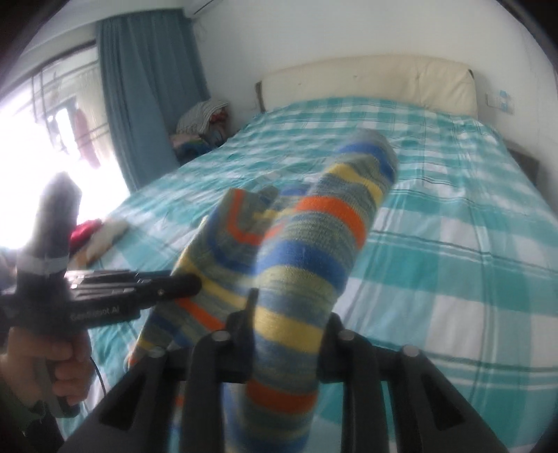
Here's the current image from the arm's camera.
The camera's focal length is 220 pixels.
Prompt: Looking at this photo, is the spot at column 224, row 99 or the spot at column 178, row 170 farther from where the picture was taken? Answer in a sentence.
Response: The spot at column 224, row 99 lies farther out.

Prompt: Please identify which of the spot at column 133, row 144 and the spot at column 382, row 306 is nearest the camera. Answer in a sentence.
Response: Pretty sure it's the spot at column 382, row 306.

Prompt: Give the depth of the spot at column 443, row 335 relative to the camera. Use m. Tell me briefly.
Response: About 0.15 metres from the camera.

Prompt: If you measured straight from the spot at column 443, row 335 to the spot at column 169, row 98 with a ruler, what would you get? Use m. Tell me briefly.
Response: ~2.63 metres

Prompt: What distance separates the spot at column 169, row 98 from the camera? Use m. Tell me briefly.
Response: 1.73 metres from the camera.

